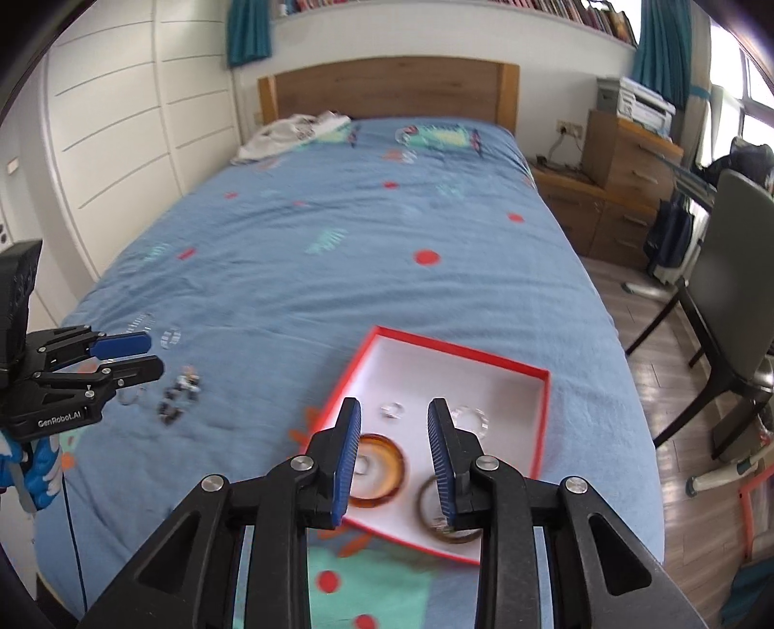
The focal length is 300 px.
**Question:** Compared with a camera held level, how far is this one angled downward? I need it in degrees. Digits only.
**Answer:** 44

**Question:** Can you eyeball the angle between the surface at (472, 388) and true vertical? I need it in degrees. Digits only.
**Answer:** 84

